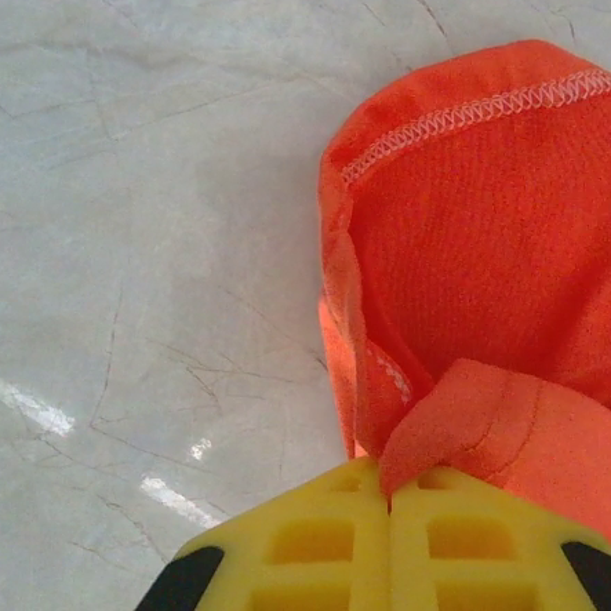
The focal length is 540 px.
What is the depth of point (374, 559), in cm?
6.1
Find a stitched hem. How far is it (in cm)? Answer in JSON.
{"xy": [581, 86], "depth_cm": 15.4}
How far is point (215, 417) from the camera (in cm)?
15.5
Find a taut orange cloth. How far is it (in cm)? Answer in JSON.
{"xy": [578, 311], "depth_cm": 16.2}
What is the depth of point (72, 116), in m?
0.135
